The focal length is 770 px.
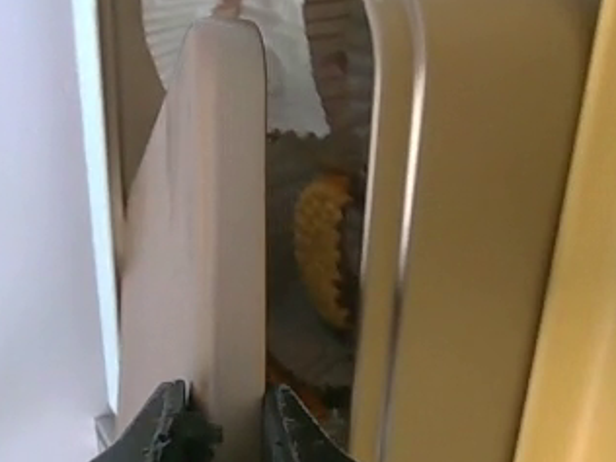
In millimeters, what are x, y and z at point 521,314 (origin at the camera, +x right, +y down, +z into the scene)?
(45, 18, 164)

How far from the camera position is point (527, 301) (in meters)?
0.16

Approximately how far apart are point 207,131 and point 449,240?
0.05m

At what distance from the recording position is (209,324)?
0.402 feet

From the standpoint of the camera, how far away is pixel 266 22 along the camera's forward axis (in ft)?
0.77

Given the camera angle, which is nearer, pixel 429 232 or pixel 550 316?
pixel 429 232

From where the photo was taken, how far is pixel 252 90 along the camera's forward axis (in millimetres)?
127

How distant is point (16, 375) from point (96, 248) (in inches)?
5.37

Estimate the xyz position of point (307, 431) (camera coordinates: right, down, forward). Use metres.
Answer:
(0.000, 0.030, 0.113)

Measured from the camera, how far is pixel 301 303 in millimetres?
255

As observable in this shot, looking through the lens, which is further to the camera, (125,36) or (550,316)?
(125,36)

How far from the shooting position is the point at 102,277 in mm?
631

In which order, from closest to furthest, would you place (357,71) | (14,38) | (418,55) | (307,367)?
(418,55) < (357,71) < (307,367) < (14,38)

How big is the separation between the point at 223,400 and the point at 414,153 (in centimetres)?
5.3

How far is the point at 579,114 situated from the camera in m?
0.15

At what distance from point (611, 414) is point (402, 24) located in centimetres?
9.5

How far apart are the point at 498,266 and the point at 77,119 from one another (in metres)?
0.51

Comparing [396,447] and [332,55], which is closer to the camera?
[396,447]

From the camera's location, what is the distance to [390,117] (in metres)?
0.13

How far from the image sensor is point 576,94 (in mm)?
152

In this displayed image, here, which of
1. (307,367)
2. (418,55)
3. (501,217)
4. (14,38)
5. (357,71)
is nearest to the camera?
(418,55)

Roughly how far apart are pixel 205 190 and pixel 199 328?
23mm

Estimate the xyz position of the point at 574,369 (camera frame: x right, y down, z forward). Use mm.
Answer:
(58, 31, 170)
